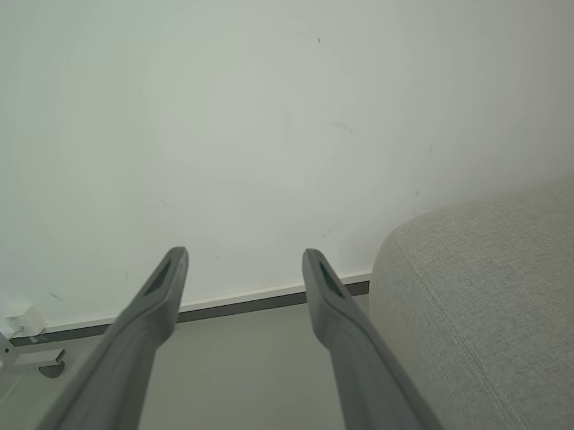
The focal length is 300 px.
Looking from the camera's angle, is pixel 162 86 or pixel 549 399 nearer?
pixel 549 399

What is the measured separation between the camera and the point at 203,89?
1.861 feet

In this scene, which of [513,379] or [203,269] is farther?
[203,269]

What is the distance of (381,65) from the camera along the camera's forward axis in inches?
22.20

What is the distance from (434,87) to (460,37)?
3.31 inches

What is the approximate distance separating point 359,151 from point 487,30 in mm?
282

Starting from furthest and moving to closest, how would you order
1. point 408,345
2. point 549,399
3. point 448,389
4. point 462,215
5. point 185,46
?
point 185,46 → point 462,215 → point 408,345 → point 448,389 → point 549,399

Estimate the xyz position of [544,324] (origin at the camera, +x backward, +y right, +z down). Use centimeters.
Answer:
(-23.7, 20.0, 8.5)

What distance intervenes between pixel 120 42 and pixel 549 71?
2.564 ft

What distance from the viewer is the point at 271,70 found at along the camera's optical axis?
22.02 inches

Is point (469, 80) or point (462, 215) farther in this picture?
point (469, 80)

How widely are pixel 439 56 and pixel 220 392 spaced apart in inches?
31.15

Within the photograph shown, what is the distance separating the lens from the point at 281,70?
56.0 cm

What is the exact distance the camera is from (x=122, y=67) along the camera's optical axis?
543mm

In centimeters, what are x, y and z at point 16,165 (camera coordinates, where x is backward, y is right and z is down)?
(-61.2, -64.0, -12.3)

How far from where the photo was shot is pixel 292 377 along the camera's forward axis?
608mm

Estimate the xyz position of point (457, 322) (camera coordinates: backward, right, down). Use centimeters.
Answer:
(-27.9, 15.6, 10.0)

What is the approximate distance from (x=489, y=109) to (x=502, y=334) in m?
0.503

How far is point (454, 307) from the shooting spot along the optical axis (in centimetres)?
29.2

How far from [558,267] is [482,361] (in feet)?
0.368

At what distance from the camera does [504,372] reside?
0.224m

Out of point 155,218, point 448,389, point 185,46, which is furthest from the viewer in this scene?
point 155,218

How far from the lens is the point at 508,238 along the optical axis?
0.327 meters
